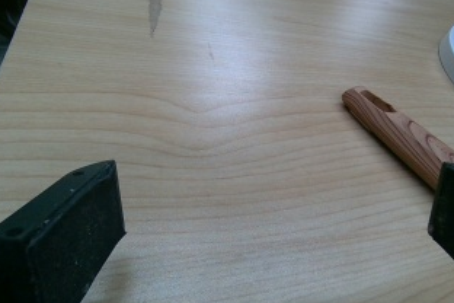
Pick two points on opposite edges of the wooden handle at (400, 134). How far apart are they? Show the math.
Real span ≈ 1.9 cm
Edge pixels: (389, 148), (413, 120)
Span in the image = √((413 - 389)² + (148 - 120)²) = 37 px
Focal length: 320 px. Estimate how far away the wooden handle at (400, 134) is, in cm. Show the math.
Distance = focal length · real span / span in the image = 320 · 1.9 / 37 = 16.4 cm
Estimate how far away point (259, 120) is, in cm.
16.5
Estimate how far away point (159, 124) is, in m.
0.149
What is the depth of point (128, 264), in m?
0.108
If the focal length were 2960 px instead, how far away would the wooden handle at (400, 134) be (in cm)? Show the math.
Distance = focal length · real span / span in the image = 2960 · 1.9 / 37 = 152.0 cm
